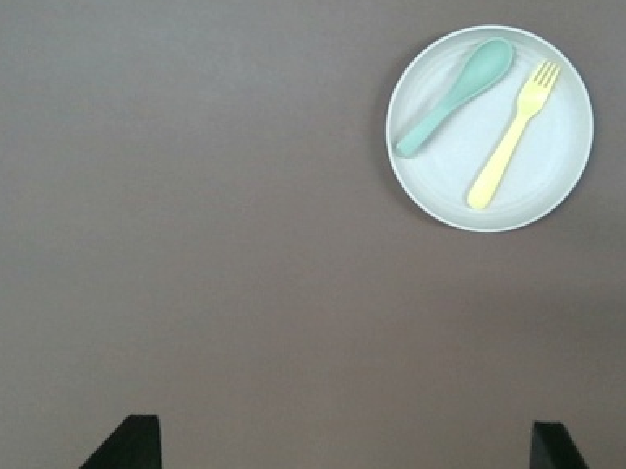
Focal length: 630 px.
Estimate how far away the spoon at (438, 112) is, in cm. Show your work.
Actual size: about 15.2 cm
Edges: (397, 154), (508, 43)
Size in the image = sqrt((508 - 397)^2 + (154 - 43)^2) = 157 px
Depth = focal length * actual size / size in the image = 630 * 15.2 / 157 = 61.0 cm
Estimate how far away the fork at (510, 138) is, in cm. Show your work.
Actual size: about 16.0 cm
Edges: (476, 208), (550, 62)
Size in the image = sqrt((550 - 476)^2 + (208 - 62)^2) = 164 px
Depth = focal length * actual size / size in the image = 630 * 16.0 / 164 = 61.5 cm
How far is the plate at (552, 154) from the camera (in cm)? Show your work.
Actual size: about 20.2 cm
Edges: (386, 129), (592, 129)
Size in the image = 592 - 386 = 206 px
Depth = focal length * actual size / size in the image = 630 * 20.2 / 206 = 61.8 cm
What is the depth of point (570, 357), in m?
0.664
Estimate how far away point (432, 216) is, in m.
0.648
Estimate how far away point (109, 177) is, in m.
0.650
